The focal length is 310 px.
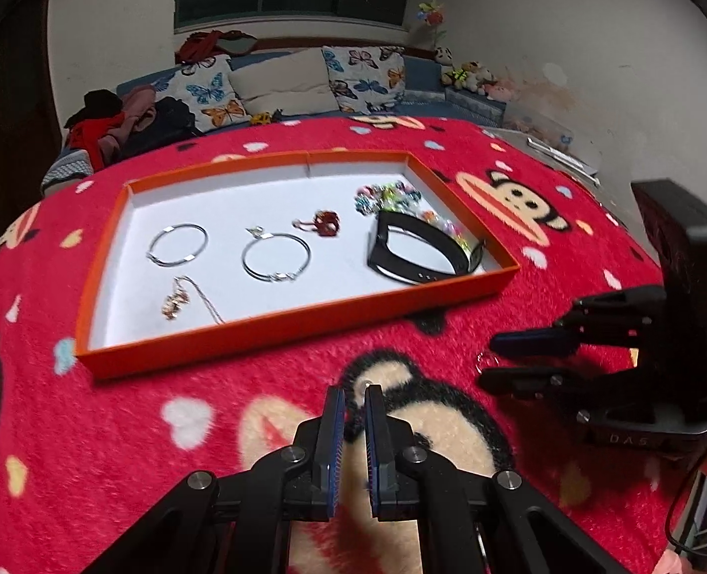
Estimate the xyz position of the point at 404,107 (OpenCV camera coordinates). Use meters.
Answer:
(0.333, -1.216, 1.788)

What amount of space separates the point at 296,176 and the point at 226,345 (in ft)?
0.661

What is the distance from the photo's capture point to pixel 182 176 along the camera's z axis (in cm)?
24.7

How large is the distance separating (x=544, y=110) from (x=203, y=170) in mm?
2154

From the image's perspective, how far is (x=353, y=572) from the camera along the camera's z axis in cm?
9.2

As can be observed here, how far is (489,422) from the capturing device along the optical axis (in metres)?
0.151

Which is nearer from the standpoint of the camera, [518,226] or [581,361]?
[581,361]

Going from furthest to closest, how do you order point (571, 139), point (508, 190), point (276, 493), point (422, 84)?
point (422, 84), point (571, 139), point (508, 190), point (276, 493)

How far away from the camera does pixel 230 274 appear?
0.659ft

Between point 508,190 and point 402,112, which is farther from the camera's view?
point 402,112

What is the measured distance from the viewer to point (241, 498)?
0.061 metres

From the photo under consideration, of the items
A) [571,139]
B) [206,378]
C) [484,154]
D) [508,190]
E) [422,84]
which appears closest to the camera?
[206,378]

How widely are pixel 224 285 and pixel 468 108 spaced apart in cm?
227.8

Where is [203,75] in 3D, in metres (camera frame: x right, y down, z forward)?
(-0.772, -1.124, 1.177)

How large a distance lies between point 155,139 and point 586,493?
4.979ft

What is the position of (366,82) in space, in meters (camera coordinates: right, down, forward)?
(0.075, -1.275, 1.592)

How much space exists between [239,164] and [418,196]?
0.177m

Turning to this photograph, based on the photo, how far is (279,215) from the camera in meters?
0.251

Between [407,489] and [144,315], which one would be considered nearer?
[407,489]

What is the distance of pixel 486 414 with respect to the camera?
0.154 metres

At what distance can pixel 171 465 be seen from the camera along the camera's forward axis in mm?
114

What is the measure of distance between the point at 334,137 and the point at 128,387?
38.4 centimetres

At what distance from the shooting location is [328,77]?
1.505 m
